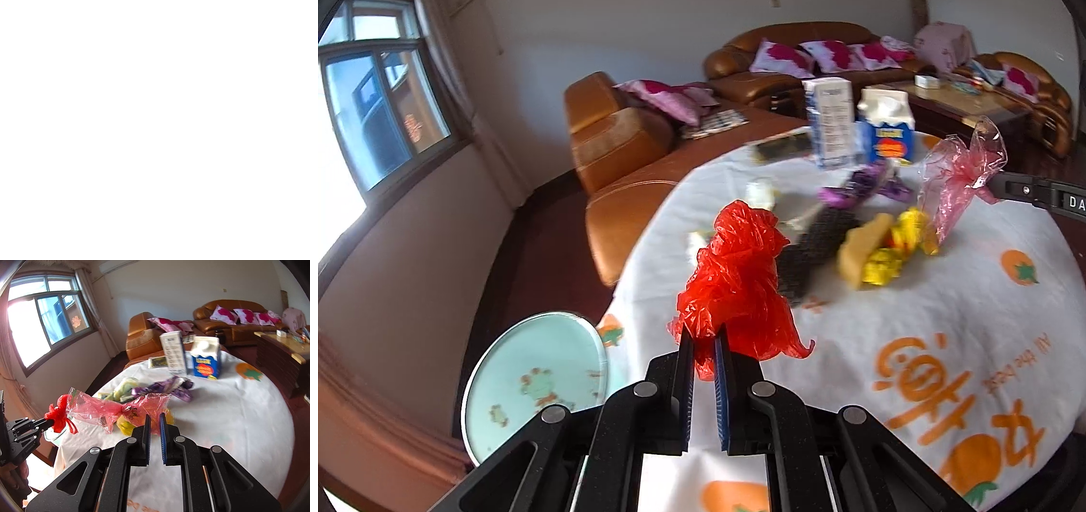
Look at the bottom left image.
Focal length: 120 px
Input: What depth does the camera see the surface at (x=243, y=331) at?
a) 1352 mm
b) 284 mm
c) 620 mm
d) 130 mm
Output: a)
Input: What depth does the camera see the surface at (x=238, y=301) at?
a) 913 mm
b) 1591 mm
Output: b)
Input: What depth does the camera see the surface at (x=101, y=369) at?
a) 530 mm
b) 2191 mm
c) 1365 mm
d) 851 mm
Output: b)
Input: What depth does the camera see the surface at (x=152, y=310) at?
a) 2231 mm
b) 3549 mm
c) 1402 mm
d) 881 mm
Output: a)
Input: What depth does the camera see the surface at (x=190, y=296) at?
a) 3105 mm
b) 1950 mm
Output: b)
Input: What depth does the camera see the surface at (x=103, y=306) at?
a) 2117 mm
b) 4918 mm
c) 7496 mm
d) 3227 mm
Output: a)
